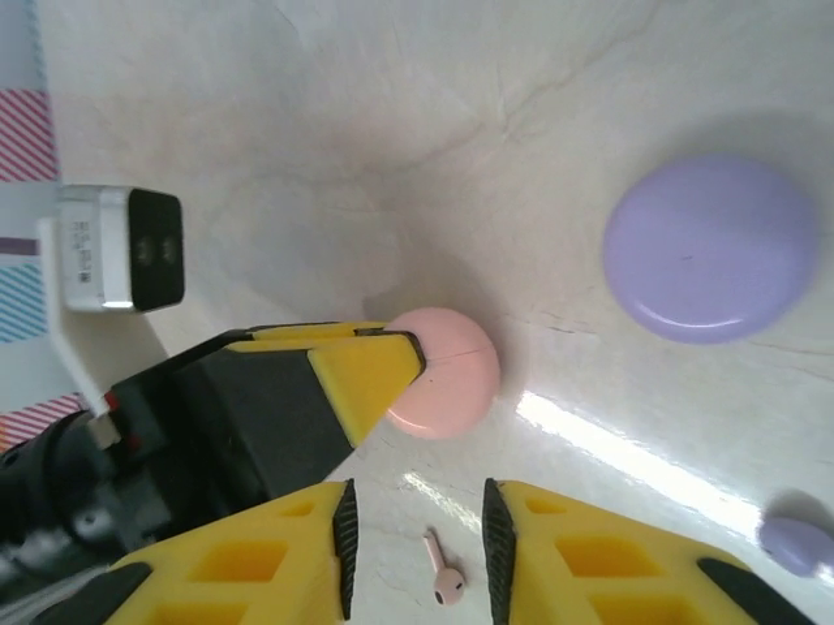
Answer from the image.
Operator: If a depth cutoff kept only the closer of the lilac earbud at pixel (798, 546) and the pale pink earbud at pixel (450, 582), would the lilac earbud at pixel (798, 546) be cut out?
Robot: No
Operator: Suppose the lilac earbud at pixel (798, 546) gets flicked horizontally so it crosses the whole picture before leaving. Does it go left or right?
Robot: Left
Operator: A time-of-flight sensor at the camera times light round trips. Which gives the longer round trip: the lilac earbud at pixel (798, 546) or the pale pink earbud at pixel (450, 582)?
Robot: The pale pink earbud
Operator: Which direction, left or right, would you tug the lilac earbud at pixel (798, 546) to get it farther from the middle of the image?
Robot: Right
